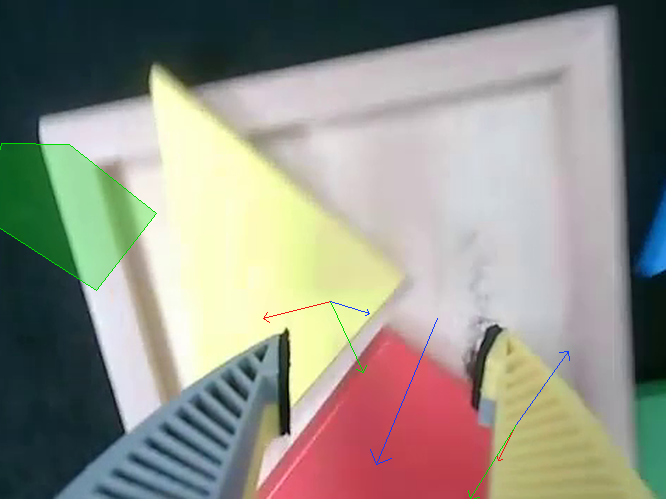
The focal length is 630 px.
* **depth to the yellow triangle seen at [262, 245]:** 0.155 m
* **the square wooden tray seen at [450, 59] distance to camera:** 0.146 m
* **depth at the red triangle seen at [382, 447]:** 0.166 m
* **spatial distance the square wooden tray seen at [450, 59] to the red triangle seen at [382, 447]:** 0.099 m
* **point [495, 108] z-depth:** 0.155 m
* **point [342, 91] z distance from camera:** 0.146 m
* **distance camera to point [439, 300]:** 0.163 m
